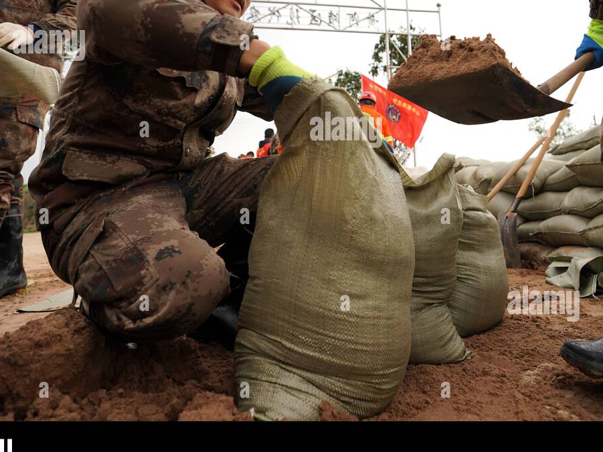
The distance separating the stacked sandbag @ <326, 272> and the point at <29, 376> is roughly 53.2 cm.
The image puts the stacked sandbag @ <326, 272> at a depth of 113.3 cm.
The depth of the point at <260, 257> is 120.5 cm.
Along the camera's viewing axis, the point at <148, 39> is 112.7 cm out.
